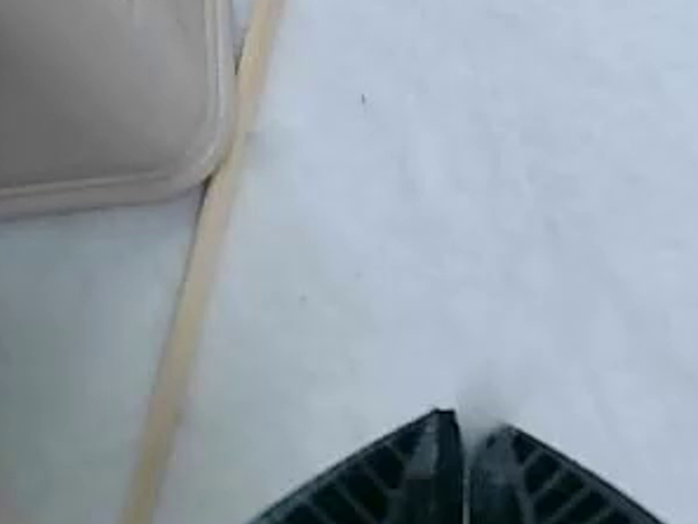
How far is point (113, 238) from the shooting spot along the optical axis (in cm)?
24.7

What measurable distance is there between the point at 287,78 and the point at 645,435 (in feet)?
0.368

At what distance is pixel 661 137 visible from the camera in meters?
0.224

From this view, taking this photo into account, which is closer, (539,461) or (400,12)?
(539,461)

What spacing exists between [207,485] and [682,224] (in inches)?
4.52

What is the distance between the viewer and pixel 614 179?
224 millimetres

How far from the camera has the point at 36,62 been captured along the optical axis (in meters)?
0.185

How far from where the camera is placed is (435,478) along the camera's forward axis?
12.9cm

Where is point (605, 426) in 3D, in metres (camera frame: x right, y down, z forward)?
(0.053, 0.034, 0.213)

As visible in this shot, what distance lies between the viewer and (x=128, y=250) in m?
0.246

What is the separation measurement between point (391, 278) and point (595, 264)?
44 mm

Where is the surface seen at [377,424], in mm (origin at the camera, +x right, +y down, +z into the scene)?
(6, 34, 225)

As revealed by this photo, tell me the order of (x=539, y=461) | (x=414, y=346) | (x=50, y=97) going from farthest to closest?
1. (x=414, y=346)
2. (x=50, y=97)
3. (x=539, y=461)

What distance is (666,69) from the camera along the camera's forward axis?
22.7cm

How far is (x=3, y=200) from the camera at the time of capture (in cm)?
24.2

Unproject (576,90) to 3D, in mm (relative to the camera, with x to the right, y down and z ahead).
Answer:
(50, -38, 230)

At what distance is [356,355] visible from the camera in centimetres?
22.9

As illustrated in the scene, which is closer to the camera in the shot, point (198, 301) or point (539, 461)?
point (539, 461)

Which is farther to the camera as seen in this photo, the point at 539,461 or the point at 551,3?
the point at 551,3

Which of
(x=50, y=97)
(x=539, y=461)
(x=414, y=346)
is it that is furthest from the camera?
(x=414, y=346)

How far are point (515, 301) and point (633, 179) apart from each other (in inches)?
1.45

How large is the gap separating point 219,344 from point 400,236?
0.149ft

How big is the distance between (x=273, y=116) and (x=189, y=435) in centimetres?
7.3
